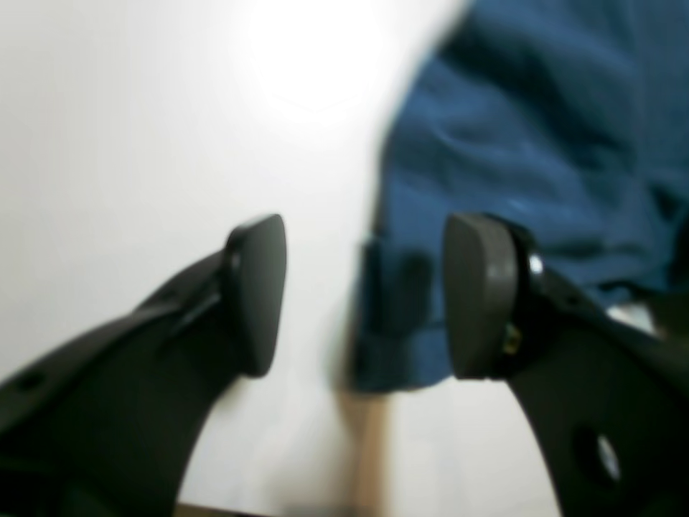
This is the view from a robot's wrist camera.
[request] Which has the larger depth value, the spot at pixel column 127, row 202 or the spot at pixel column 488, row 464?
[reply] The spot at pixel column 488, row 464 is further away.
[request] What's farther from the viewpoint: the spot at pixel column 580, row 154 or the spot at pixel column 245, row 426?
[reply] The spot at pixel column 580, row 154 is the farther one.
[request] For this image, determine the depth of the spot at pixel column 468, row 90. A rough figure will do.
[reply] It's roughly 15 cm from the lens.
